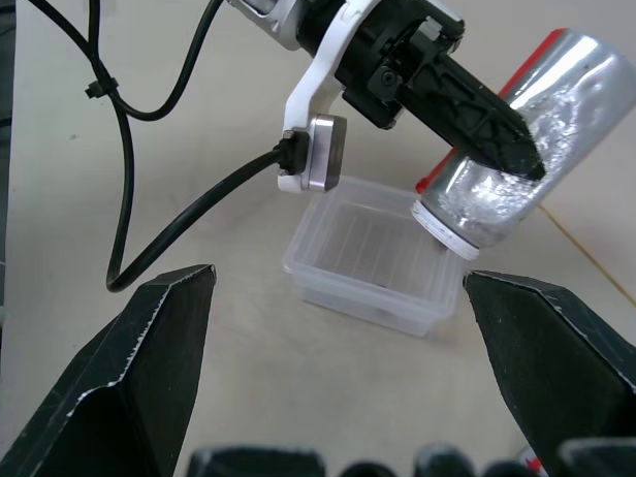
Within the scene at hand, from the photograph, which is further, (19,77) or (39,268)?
(19,77)

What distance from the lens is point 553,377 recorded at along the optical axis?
0.071m

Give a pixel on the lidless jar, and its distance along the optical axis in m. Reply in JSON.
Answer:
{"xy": [574, 107], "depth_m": 0.185}

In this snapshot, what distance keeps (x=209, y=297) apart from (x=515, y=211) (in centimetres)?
16.2

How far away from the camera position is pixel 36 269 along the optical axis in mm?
282

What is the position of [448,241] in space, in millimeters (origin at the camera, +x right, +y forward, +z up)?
(68, 214, -1)

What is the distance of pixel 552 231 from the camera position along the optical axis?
31.8 centimetres

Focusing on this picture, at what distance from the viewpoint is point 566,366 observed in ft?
0.224

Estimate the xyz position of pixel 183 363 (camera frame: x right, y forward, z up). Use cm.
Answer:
(-2.6, 7.8, -2.4)

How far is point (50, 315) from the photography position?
0.263m

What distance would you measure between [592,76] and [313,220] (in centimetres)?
19.0

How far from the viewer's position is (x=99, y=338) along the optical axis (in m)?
0.064

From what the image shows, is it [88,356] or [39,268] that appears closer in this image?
[88,356]

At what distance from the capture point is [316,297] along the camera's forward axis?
0.274 metres

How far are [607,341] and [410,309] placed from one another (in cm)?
19.4

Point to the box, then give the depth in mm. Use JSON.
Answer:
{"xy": [370, 256], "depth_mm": 297}

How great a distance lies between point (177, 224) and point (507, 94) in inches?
6.68

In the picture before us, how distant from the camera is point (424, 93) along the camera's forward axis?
0.602 ft

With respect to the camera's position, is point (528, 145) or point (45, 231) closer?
point (528, 145)
